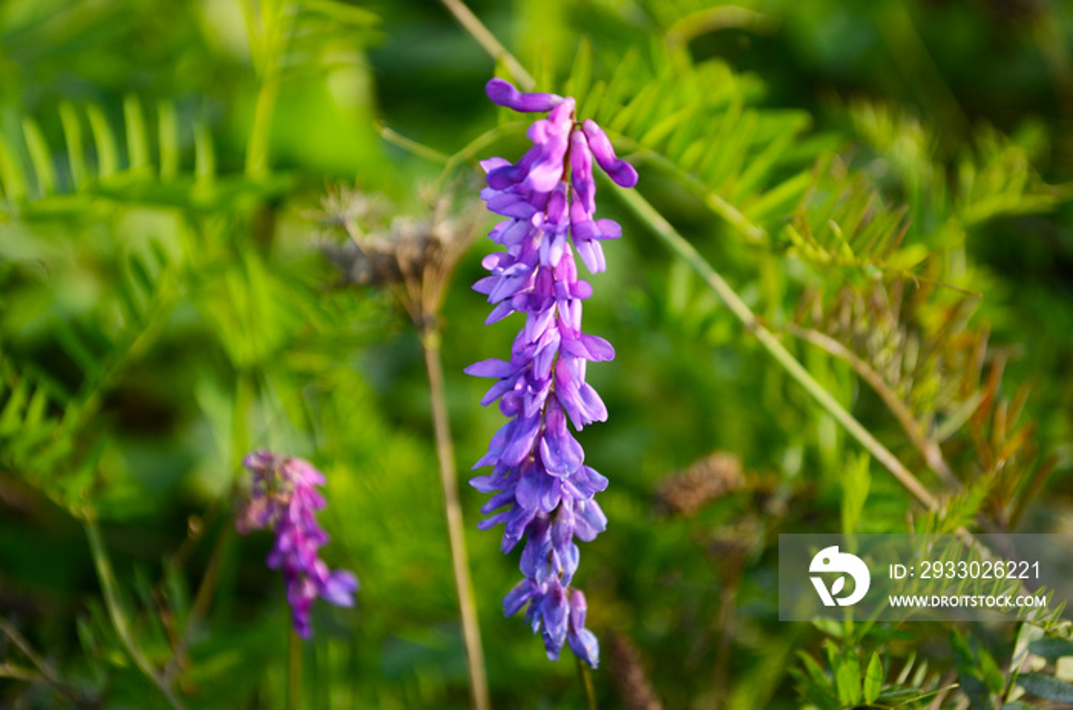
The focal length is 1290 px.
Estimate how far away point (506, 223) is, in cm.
16.5
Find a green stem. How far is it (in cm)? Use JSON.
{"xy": [773, 342], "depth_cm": 22.5}
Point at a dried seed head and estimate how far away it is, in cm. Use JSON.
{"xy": [399, 244], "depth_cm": 22.0}
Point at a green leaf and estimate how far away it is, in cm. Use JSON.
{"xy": [74, 144], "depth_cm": 24.6}
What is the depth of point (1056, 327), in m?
0.294
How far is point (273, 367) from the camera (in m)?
0.253
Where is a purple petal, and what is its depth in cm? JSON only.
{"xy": [520, 98], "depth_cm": 16.7}
